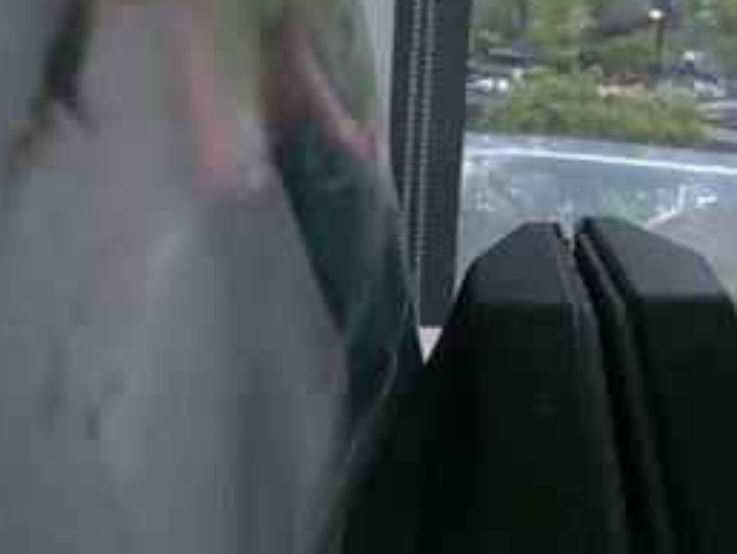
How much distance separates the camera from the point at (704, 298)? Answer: Around 73 mm
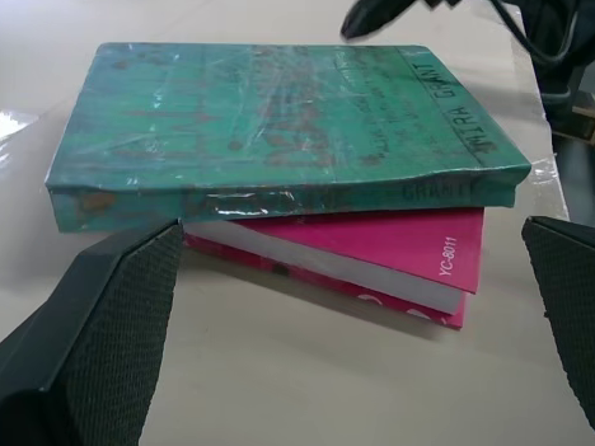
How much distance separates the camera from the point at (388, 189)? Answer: Around 238 mm
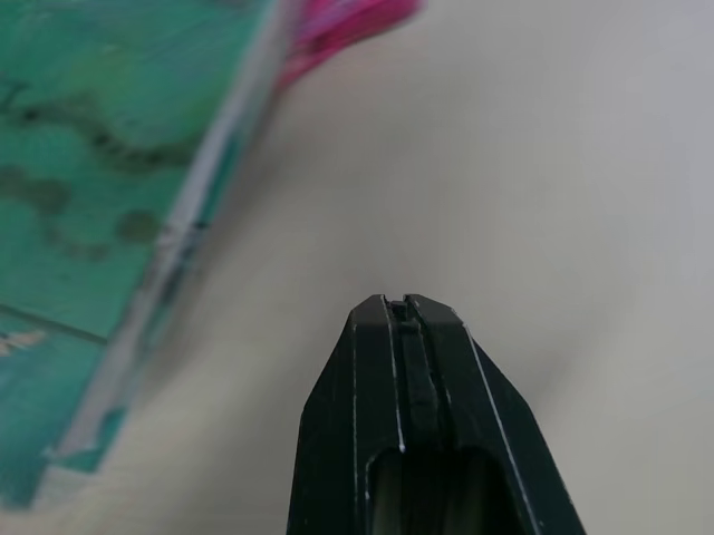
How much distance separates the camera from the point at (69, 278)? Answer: Around 92 mm
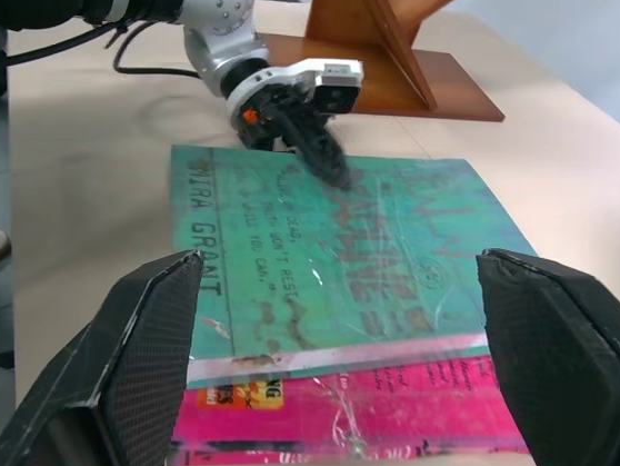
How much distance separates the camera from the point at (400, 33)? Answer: Around 438 mm
